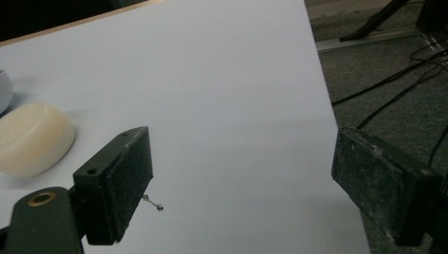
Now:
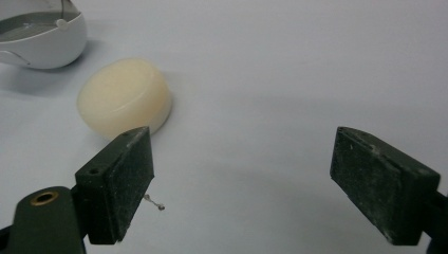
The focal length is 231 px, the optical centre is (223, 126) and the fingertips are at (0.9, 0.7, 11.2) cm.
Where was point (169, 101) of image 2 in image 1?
[72, 133]
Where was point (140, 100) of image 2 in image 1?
[33, 135]
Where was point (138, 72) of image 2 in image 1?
[34, 112]
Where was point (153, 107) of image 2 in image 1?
[48, 140]
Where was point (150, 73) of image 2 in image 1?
[45, 112]
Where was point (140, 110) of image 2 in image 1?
[31, 145]
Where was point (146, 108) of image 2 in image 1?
[40, 141]
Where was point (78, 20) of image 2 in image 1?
[3, 77]
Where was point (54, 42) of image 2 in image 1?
out of view
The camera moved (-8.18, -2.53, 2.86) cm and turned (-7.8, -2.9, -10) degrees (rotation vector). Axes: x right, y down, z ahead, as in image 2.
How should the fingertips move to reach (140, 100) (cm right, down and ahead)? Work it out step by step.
In image 1: (33, 135)
Lens distortion: small
With the camera's turn undone = (33, 135) rotated by (7.8, 2.9, 10) degrees = (53, 73)
Parallax in x = 53 - 140 = -87 px
Pixels from centre = 53 - 223 = -170 px
Depth = (focal length · move right - pixels from centre · move ahead) / parallax = (231 · (-8.18) - (-170) · 2.86) / (-87) = (-1889.58 - (-486.2)) / (-87) = -1403.38 / (-87) = 16.1 cm
Right of the camera = (x - centre x) · depth / focal length = (140 - 223) · 16.1 / 231 = -5.8 cm
Down from the camera = (y - centre y) · depth / focal length = (100 - 126) · 16.1 / 231 = -1.8 cm
Offset = (right, down, depth) - fingertips = (-5.8, -1.8, 16.1) - (0.9, 0.7, 11.2) = (-6.7, -2.5, 4.9) cm
Would closing now pinch that exact spot? no
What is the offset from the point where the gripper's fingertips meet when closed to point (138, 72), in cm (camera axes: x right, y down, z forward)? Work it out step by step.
In image 1: (34, 112)
Lens distortion: small
With the camera's turn undone = (34, 112) rotated by (7.8, 2.9, 10) degrees = (56, 50)
Parallax in x = 56 - 138 = -82 px
Pixels from centre = 56 - 223 = -167 px
Depth = (focal length · move right - pixels from centre · move ahead) / parallax = (231 · (-8.18) - (-167) · 2.86) / (-82) = (-1889.58 - (-477.62)) / (-82) = -1411.96 / (-82) = 17.2 cm
Right of the camera = (x - centre x) · depth / focal length = (138 - 223) · 17.2 / 231 = -6.3 cm
Down from the camera = (y - centre y) · depth / focal length = (72 - 126) · 17.2 / 231 = -4.0 cm
Offset = (right, down, depth) - fingertips = (-6.3, -4.0, 17.2) - (0.9, 0.7, 11.2) = (-7.2, -4.7, 6.0) cm
Would closing now pinch that exact spot? no
